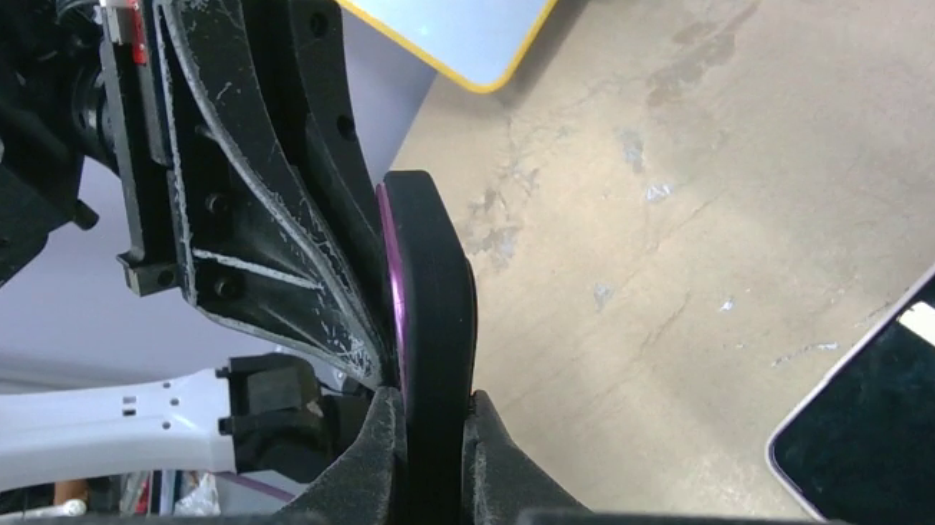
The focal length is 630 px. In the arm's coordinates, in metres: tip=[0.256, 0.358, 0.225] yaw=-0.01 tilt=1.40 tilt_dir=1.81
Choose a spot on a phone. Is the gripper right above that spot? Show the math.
Phone: at (904, 455)
Where the gripper would land: (828, 475)
Error right in the image ≈ 0.029 m
Error up in the image ≈ 0.004 m
Image right, in the arm's axes = (cos(yaw), sin(yaw)) = (cos(-0.01), sin(-0.01)) = (1.000, -0.010)
Image up, in the arm's axes = (-sin(yaw), cos(yaw)) = (0.010, 1.000)
Move = error right · image right + error up · image up = 0.029 · (1.000, -0.010) + 0.004 · (0.010, 1.000) = (0.029, 0.004) m
New position = tip + move = (0.256, 0.358) + (0.029, 0.004) = (0.285, 0.362) m
Length of the move = √(0.029² + 0.004²) = 0.029 m
Lined up (within 0.02 m)? 0.029 ≥ 0.02, so no
